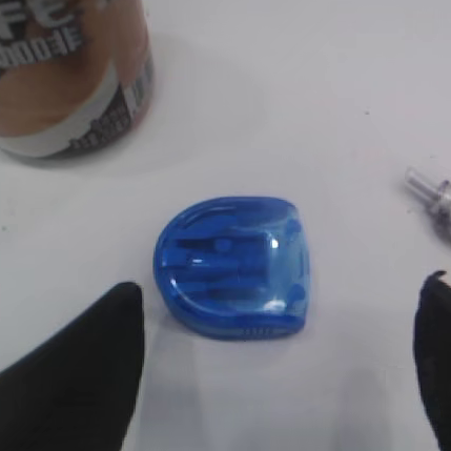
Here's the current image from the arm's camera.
<question>What does the blue pencil sharpener measure across? Measure in cm. Leave out the unit.</question>
<answer>4.0</answer>
<question>So how far away from us is the blue pencil sharpener in this picture? Measure in cm. Leave out the unit.</question>
<answer>13.4</answer>
